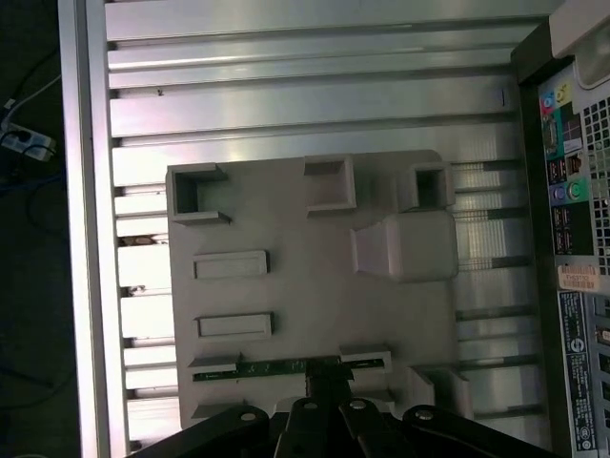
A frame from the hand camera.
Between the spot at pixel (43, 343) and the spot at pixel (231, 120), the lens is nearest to the spot at pixel (231, 120).
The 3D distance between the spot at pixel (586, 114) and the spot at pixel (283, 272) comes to 23.4 cm.
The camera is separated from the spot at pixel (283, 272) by 29.0 cm.
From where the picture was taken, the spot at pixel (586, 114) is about 24.7 cm away.
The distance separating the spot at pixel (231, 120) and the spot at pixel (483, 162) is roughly 20.7 cm.
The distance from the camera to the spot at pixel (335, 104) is 30.5 cm.
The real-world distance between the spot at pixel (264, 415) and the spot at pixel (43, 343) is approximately 126.1 cm.
